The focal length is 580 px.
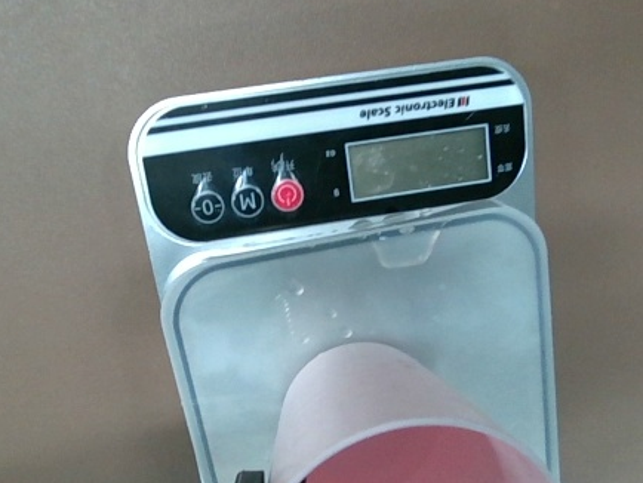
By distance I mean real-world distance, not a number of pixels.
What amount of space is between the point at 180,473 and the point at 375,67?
19.3 cm

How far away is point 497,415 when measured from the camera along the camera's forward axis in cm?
22.9

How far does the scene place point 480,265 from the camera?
0.21m

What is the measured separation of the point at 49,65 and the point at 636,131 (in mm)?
237

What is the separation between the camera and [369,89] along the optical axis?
0.679 ft

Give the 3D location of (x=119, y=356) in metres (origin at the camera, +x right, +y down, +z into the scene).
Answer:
(-0.085, 0.048, 0.236)

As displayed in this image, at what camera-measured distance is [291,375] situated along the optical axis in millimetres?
214

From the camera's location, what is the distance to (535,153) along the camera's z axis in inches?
9.63

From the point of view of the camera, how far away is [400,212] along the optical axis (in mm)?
215

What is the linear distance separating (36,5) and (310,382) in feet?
0.54

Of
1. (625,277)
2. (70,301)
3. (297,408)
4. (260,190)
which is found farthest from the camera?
(625,277)

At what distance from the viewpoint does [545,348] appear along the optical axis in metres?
0.23

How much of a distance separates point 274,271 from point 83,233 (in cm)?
8.0

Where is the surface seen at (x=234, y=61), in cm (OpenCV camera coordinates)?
(-3.3, -6.7, 22.1)

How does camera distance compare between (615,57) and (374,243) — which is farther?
(615,57)

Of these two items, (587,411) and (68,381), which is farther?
(587,411)

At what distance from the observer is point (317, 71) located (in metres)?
0.23

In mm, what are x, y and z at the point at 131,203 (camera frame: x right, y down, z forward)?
(-75, -14, 225)

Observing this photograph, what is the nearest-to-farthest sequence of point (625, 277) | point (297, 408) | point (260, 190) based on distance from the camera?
point (297, 408) → point (260, 190) → point (625, 277)

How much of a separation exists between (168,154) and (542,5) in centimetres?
15.7

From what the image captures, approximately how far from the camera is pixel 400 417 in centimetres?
13.0

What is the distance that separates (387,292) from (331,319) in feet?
0.07

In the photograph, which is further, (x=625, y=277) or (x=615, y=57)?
(x=625, y=277)
